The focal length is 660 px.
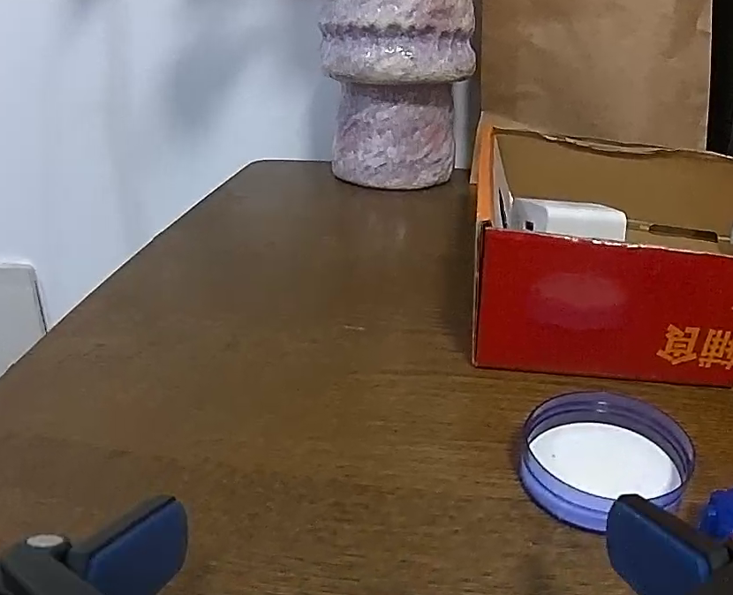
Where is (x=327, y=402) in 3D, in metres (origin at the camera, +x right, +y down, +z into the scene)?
(-0.017, 0.045, 0.280)

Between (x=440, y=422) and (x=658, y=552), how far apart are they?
0.536ft

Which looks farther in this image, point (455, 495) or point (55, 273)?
point (55, 273)

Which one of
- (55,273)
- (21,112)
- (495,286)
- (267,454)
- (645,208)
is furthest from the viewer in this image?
(55,273)

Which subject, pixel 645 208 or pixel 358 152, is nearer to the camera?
pixel 645 208

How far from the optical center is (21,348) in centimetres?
85.5

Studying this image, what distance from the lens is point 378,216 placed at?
19.34 inches

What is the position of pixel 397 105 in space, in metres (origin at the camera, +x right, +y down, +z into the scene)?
(0.024, -0.156, 0.519)

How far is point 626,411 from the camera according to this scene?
25.2 centimetres

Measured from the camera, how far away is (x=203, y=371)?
30.3cm

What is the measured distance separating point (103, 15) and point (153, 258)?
38.8 cm

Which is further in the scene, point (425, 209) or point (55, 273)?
point (55, 273)

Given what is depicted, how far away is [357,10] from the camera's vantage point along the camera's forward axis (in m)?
0.478

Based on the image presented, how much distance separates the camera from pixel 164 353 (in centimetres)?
31.6

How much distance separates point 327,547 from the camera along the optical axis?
8.09 inches

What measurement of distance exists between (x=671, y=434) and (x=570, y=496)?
0.060 m

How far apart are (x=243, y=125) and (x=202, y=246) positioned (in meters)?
0.271

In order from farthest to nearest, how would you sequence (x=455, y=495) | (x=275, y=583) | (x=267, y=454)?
(x=267, y=454) > (x=455, y=495) > (x=275, y=583)

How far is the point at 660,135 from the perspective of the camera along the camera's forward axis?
20.00 inches

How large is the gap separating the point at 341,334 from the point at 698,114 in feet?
1.250

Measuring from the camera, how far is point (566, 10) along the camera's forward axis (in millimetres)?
503

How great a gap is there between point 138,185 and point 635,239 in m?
0.540

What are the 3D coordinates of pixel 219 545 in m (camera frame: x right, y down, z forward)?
(-0.050, 0.082, 0.205)
